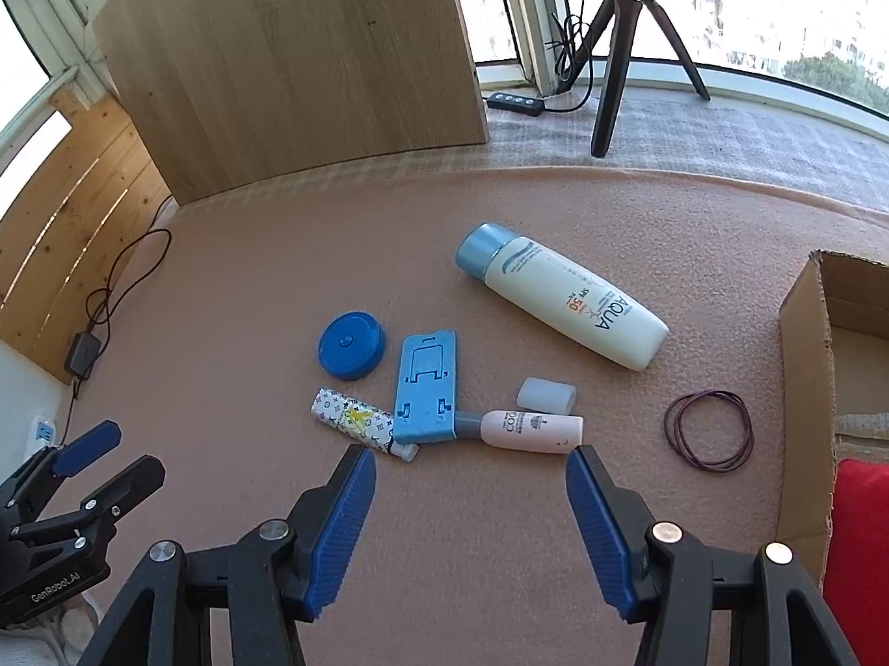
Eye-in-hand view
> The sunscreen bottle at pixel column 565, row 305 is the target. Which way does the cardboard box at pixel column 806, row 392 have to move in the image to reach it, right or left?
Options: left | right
left
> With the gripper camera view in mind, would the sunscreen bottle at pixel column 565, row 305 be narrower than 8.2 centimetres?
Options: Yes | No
Yes
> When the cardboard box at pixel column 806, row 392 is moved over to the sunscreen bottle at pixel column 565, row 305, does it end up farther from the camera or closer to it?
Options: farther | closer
farther
